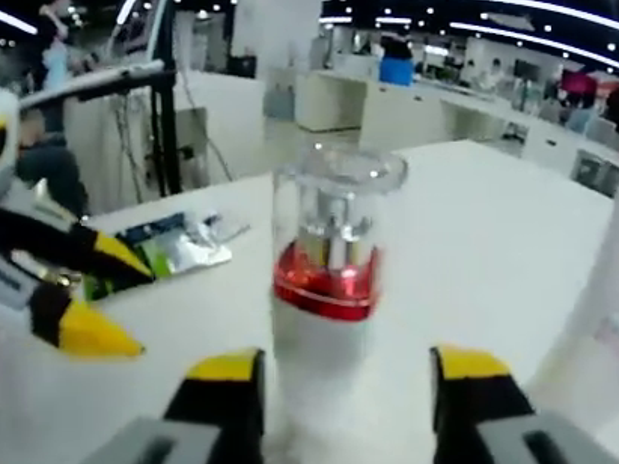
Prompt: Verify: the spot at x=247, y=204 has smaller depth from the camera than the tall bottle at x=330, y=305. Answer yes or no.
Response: No

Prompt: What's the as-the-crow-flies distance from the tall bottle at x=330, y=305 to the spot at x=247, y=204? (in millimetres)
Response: It's about 344 mm.

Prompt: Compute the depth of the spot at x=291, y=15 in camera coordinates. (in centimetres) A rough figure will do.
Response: Depth: 344 cm.

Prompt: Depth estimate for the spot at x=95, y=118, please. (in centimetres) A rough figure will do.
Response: Its depth is about 121 cm.

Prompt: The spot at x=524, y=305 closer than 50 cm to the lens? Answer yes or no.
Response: Yes

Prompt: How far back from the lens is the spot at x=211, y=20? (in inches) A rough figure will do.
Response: Looks like 154 in.

